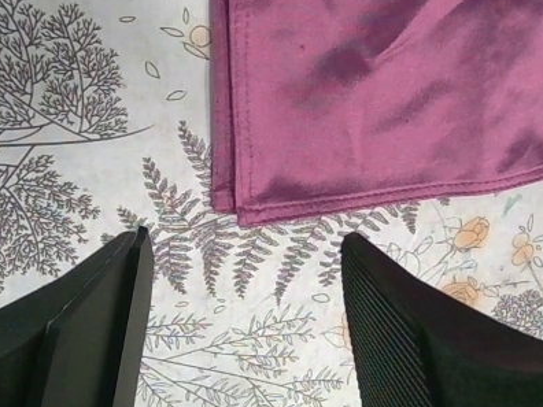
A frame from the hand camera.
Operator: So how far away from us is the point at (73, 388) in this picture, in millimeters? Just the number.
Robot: 88
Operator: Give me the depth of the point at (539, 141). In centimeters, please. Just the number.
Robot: 26.4
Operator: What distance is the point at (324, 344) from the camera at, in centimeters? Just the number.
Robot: 27.9
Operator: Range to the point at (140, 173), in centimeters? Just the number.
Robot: 20.6
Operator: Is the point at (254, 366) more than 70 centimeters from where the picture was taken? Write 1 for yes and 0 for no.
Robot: 0
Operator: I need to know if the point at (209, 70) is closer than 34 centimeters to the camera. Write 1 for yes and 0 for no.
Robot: 1
